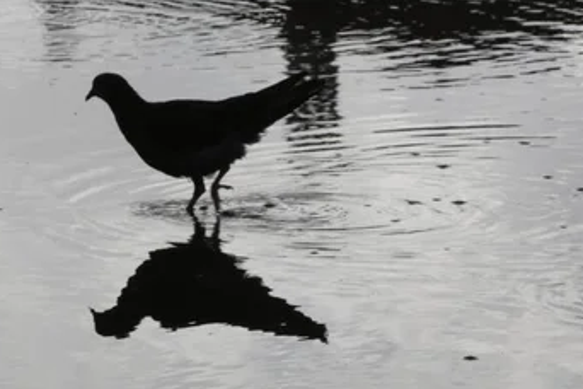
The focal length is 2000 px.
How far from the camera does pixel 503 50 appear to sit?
1316cm

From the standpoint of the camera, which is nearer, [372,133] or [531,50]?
[372,133]

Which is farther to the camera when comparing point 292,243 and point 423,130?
point 423,130

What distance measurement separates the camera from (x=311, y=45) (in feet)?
43.6

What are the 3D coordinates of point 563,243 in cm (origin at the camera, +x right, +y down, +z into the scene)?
(119, 21, 870)

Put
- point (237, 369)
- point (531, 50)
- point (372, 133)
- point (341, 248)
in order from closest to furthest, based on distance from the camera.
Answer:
1. point (237, 369)
2. point (341, 248)
3. point (372, 133)
4. point (531, 50)

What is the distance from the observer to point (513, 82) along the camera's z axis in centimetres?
1208

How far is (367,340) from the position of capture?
750 cm

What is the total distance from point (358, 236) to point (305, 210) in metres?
0.52

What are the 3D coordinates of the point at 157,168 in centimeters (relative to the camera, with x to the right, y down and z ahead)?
(-64, -13, 967)

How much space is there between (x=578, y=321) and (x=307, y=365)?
1.15m

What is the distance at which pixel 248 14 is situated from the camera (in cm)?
1444

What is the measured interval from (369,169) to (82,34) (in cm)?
429

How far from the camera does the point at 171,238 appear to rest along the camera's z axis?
9.10 metres

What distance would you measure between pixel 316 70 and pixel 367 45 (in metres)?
1.04

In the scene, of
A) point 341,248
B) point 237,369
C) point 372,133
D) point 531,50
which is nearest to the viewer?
point 237,369

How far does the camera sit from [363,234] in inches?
351

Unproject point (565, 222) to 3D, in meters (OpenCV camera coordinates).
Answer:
(1.24, 0.13, 9.01)

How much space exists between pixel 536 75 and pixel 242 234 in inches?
148

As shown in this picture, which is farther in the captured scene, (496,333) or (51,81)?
(51,81)

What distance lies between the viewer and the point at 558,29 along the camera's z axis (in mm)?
13835

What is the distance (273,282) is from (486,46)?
5331mm

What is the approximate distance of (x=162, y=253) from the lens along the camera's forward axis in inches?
349
